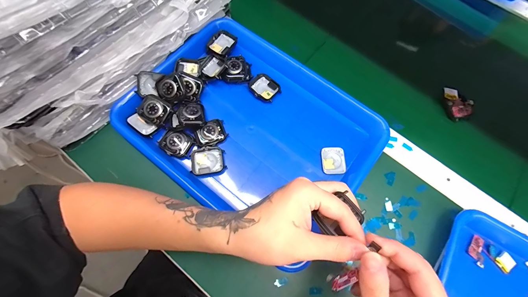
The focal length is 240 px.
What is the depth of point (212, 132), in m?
0.335
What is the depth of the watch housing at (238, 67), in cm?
36.9
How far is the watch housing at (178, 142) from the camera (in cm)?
33.7
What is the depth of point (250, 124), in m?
0.326
